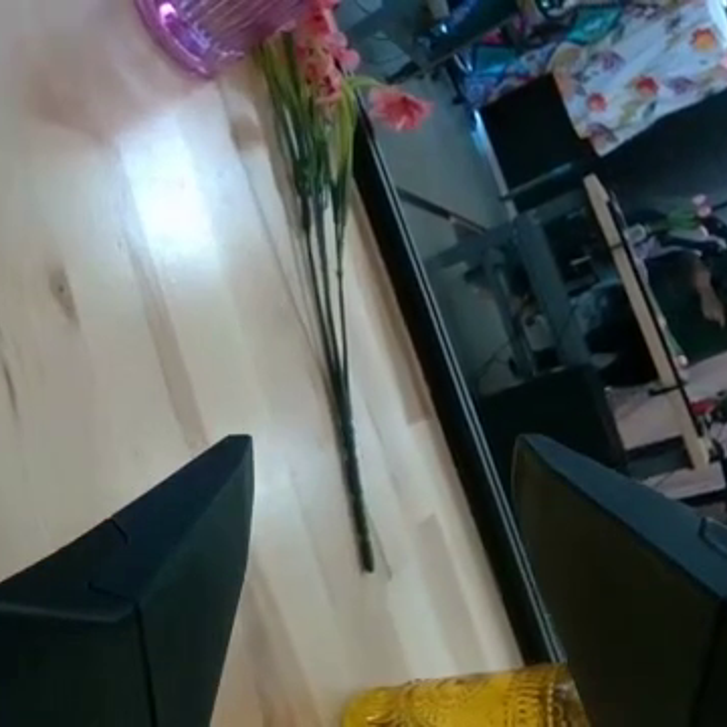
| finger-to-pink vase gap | 28.3 cm |
